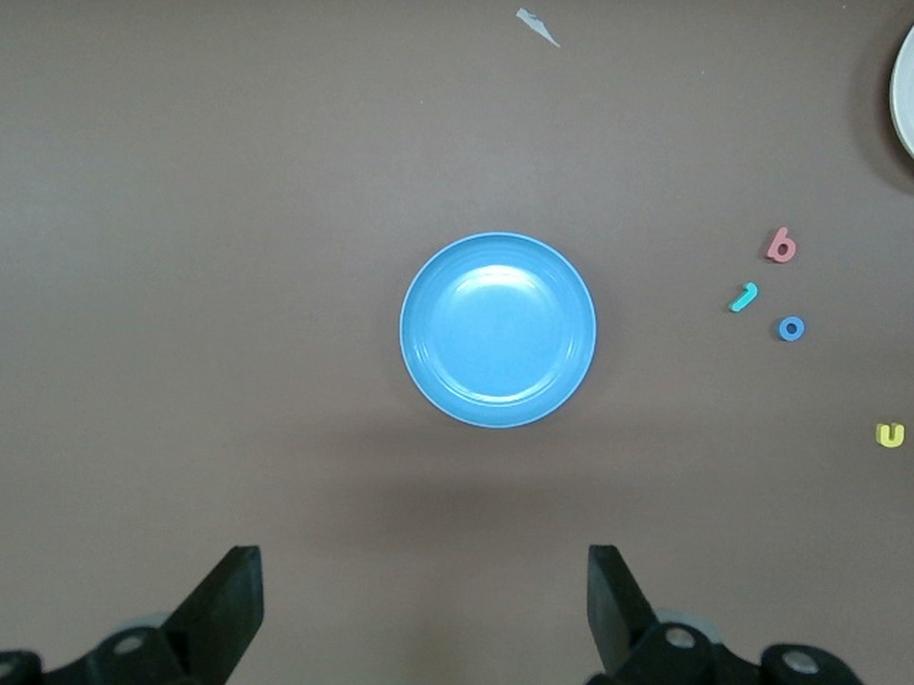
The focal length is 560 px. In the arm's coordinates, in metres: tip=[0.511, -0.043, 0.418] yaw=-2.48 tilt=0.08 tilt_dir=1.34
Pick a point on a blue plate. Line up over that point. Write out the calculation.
Blue plate: at (496, 317)
Spot straight below the gripper: (477, 352)
Gap right in the picture ≈ 0.020 m
Gap up in the picture ≈ 0.036 m
Picture right, in the arm's axes = (cos(yaw), sin(yaw)) = (cos(-2.48), sin(-2.48)) = (-0.789, -0.614)
Picture up, in the arm's axes = (-sin(yaw), cos(yaw)) = (0.614, -0.789)
Move = gap right × picture right + gap up × picture up = 0.020 × (-0.789, -0.614) + 0.036 × (0.614, -0.789) = (0.006, -0.041) m
Goal = tip + move = (0.511, -0.043) + (0.006, -0.041) = (0.517, -0.084) m
Distance to move = √(0.006² + (-0.041)²) = 0.041 m
Lined up before the move (within 0.02 m)? 0.041 ≥ 0.02, so no
